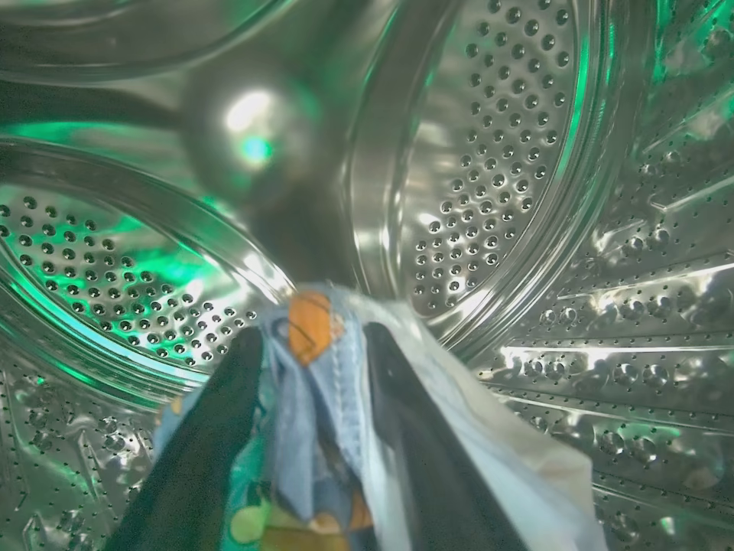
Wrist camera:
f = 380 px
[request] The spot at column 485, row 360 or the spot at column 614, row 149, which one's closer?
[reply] the spot at column 614, row 149
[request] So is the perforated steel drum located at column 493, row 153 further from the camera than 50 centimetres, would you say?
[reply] no
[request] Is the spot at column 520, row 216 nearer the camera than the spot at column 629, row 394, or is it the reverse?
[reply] the spot at column 629, row 394
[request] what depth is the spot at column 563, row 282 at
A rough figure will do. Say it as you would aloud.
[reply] thirty-three centimetres
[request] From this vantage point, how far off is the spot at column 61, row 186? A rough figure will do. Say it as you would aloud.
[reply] twenty-five centimetres
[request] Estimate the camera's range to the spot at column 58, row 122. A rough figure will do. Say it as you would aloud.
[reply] twenty-two centimetres
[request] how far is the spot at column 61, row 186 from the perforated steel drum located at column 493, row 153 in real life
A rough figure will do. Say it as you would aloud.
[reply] thirty-three centimetres
